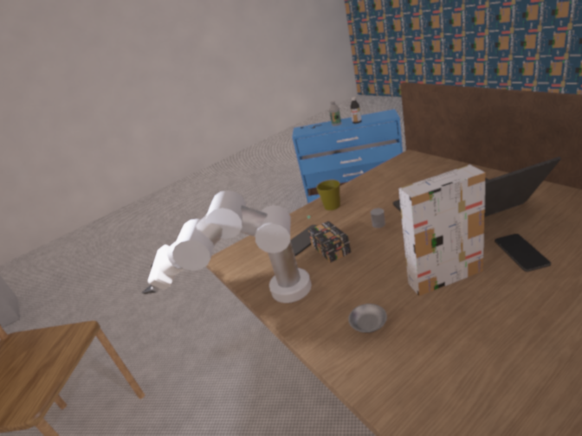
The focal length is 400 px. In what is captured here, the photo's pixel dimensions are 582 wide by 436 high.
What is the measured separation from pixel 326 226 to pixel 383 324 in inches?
15.88

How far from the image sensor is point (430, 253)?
0.888m

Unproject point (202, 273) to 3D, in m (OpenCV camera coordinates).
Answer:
(-0.561, 0.357, 2.578)

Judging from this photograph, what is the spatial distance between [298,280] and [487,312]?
0.461 m

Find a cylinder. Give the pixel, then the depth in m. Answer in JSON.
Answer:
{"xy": [378, 218], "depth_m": 1.213}

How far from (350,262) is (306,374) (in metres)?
0.829

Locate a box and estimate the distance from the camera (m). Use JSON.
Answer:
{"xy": [443, 227], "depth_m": 0.863}

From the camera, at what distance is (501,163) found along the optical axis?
4.403 ft

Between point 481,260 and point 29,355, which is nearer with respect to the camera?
point 481,260

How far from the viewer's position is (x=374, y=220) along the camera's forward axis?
1221 mm

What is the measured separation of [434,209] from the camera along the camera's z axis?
0.834 m

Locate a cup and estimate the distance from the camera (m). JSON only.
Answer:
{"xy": [330, 195], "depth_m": 1.353}

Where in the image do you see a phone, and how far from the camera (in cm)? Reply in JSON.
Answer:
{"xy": [522, 253], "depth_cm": 96.8}

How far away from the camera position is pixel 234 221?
919 mm

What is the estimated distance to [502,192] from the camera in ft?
3.404

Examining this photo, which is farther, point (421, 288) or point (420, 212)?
point (421, 288)

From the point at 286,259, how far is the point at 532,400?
1.928ft

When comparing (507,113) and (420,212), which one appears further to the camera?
(507,113)

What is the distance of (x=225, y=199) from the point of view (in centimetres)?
93.8

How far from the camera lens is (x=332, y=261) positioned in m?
1.137

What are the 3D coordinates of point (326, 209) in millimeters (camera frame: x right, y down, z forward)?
(126, -29, 1406)
